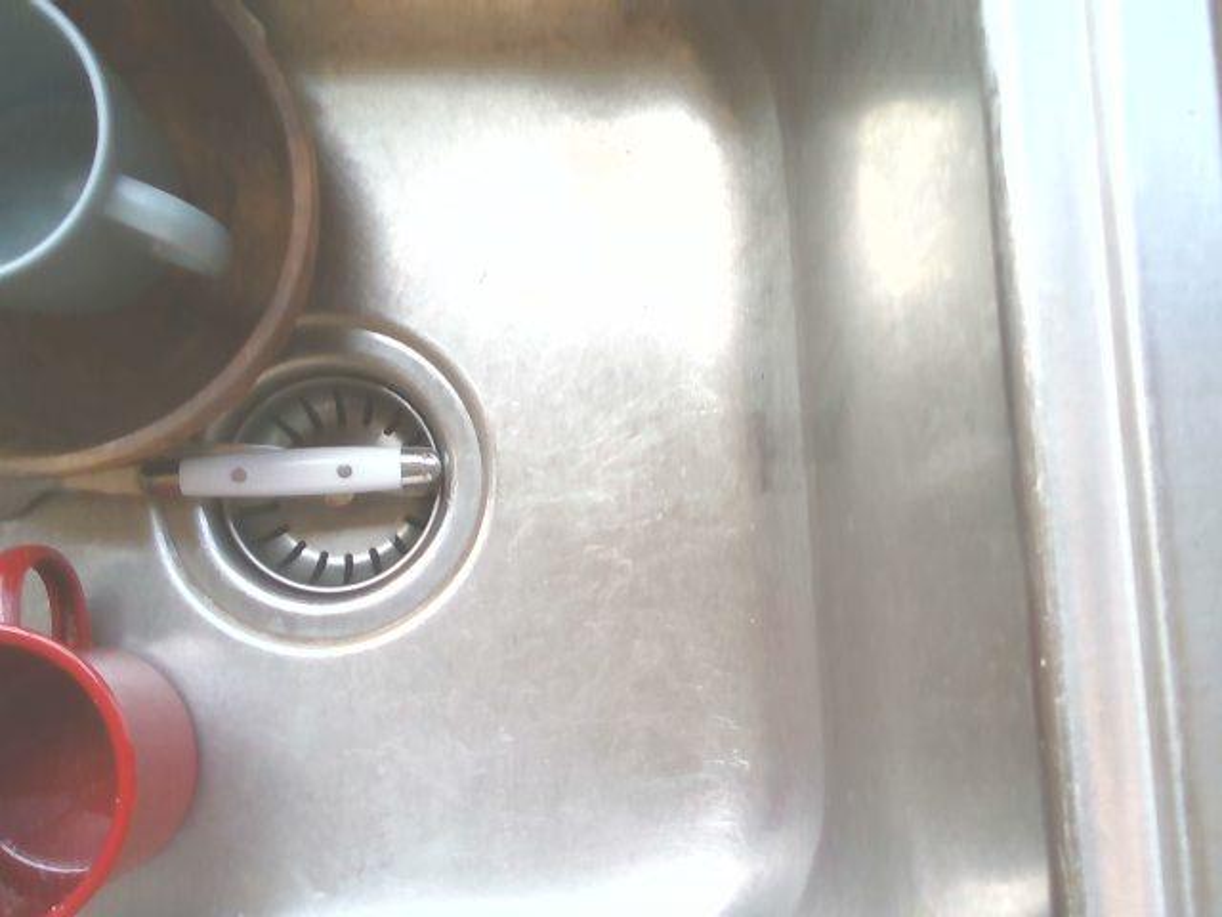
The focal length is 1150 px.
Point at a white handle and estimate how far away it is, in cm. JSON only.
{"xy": [363, 469], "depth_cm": 39.5}
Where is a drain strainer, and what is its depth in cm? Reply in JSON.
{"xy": [312, 543], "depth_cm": 40.8}
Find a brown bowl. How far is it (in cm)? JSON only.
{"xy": [111, 386], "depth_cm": 39.6}
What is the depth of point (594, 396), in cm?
39.9
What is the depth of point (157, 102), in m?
0.39
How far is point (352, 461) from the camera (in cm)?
39.6
